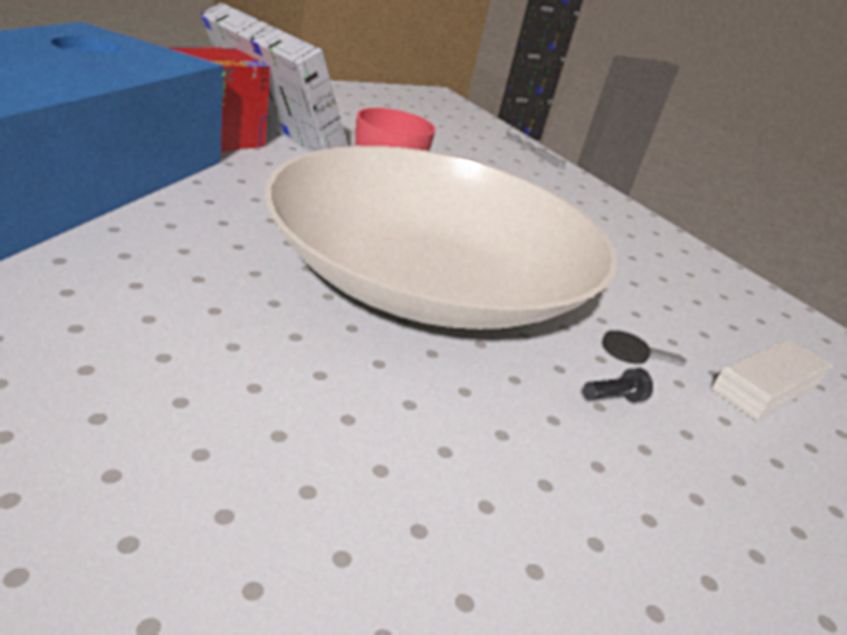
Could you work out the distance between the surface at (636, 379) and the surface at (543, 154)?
approximately 32.0 centimeters

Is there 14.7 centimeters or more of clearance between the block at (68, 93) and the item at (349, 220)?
no

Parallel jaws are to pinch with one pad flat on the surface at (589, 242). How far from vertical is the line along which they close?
approximately 58 degrees

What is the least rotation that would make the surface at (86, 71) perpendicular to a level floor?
approximately 90 degrees

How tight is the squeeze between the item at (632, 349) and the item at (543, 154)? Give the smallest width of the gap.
approximately 24.9 centimeters

